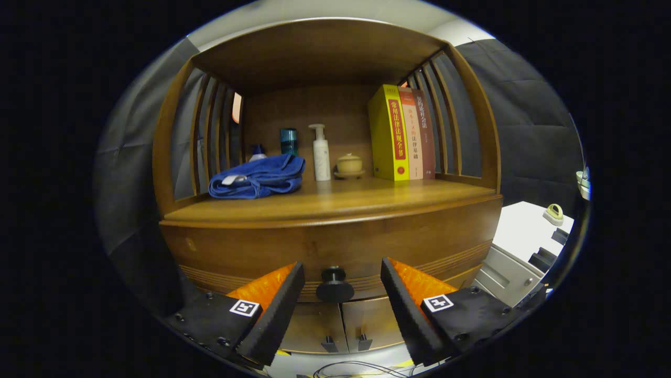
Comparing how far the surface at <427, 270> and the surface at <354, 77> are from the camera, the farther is the surface at <354, 77>.
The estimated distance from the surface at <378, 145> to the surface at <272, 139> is 32.8 centimetres.
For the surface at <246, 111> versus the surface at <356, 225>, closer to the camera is the surface at <356, 225>.
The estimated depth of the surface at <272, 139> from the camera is 49.3 centimetres.
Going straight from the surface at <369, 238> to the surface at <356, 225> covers 2.4 centimetres.
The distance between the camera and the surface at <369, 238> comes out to 18.7 centimetres.
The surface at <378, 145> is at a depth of 45.9 centimetres.
